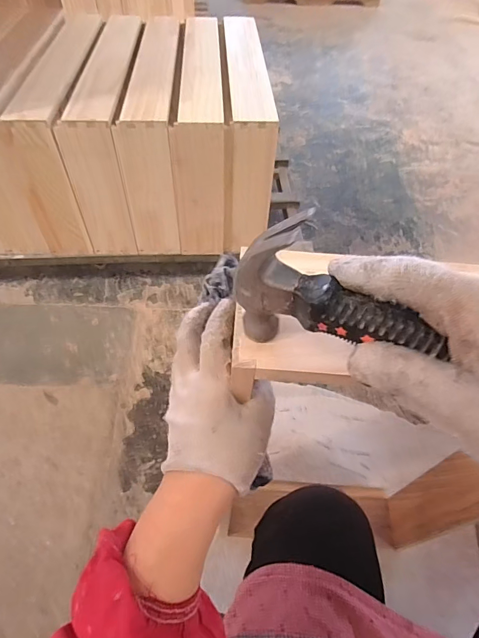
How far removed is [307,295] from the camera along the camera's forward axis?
20.5 cm

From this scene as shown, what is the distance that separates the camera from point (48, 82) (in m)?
0.926

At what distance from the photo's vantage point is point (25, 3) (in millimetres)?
1294

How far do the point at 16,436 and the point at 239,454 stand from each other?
2.795 ft

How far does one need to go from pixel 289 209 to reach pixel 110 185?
646mm

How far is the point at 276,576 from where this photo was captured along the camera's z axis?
430 millimetres

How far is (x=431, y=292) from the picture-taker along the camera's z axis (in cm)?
16.7

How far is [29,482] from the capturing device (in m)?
0.862

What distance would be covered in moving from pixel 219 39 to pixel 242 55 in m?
0.141

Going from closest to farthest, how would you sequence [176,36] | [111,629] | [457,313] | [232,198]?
1. [457,313]
2. [111,629]
3. [232,198]
4. [176,36]

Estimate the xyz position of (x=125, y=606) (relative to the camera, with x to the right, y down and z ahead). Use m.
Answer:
(-0.066, 0.166, 0.227)

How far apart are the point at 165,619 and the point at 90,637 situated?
1.72 inches

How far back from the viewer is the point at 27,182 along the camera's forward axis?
93.6 centimetres

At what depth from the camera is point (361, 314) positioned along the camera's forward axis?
0.197 meters

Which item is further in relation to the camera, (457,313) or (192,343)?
(192,343)

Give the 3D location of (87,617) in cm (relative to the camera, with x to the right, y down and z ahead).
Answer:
(-9.2, 18.1, 23.8)

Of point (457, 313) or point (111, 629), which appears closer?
point (457, 313)

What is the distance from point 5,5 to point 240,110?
40.04 inches

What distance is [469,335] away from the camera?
0.161 meters

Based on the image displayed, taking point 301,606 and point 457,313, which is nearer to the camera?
point 457,313

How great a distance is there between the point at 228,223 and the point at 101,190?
1.064 ft

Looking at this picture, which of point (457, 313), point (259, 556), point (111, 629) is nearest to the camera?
point (457, 313)

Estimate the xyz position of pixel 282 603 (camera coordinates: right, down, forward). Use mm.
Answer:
(45, 295, 407)
